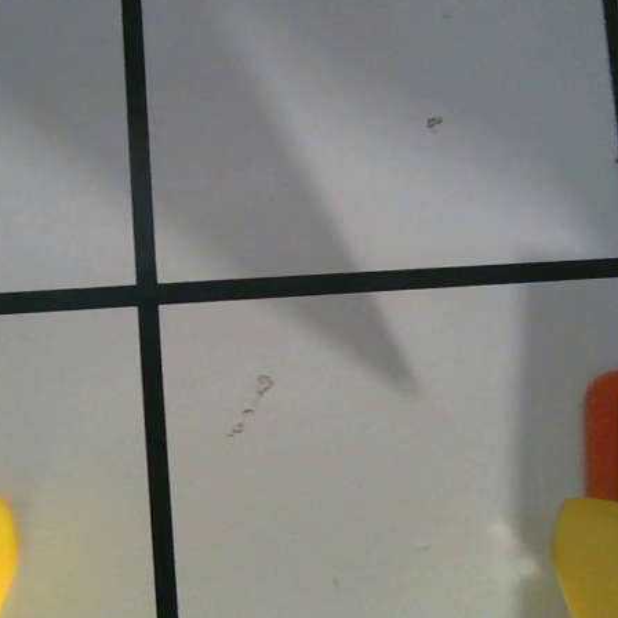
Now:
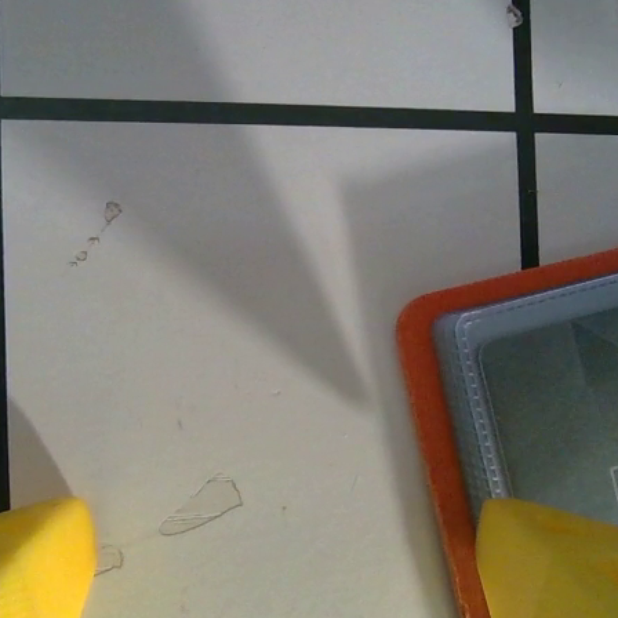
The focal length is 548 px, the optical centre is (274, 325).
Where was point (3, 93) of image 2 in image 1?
[159, 280]
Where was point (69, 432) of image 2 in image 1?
[233, 598]
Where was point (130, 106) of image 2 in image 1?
[274, 283]
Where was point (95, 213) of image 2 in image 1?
[248, 386]
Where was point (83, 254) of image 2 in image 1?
[239, 426]
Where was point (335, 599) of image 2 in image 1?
out of view
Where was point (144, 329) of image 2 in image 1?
[297, 493]
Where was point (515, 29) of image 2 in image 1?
out of view
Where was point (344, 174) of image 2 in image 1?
[474, 331]
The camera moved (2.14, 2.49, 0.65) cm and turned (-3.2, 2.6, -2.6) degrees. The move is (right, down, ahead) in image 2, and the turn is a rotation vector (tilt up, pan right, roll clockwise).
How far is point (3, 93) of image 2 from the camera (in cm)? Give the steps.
Same point in image 1: (159, 280)
Lens distortion: small
Without the rotation = (159, 280) rotated by (3.2, -2.6, 2.6) degrees = (135, 243)
Parallax in y = 243 - 93 = 150 px
Pixels from centre = 243 - 325 = -82 px
Depth = (focal length × move down - pixels from centre × move ahead) / parallax = (548 × 2.49 - (-82) × 0.65) / 150 = (1364.52 - (-53.3)) / 150 = 1417.82 / 150 = 9.5 cm
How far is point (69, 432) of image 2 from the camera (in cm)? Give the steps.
Same point in image 1: (233, 598)
Lens distortion: small
Without the rotation = (233, 598) rotated by (3.2, -2.6, 2.6) degrees = (198, 559)
Parallax in x = 198 - 69 = 129 px
Pixels from centre = 198 - 274 = -76 px
Depth = (focal length × move right - pixels from centre × move ahead) / parallax = (548 × 2.14 - (-76) × 0.65) / 129 = (1172.72 - (-49.4)) / 129 = 1222.12 / 129 = 9.5 cm
